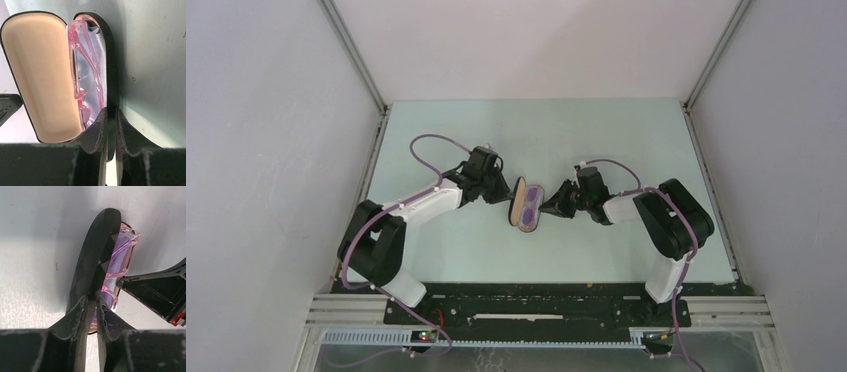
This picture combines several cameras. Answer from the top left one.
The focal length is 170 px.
Prompt: Are you pointing at the blue-grey cloth seen at column 87, row 81 closely enough that the miss is under 5 centimetres? (yes/no)
Response: Yes

Prompt: tcp to the blue-grey cloth seen at column 87, row 81 along the approach axis, how far
Response: 2.4 centimetres

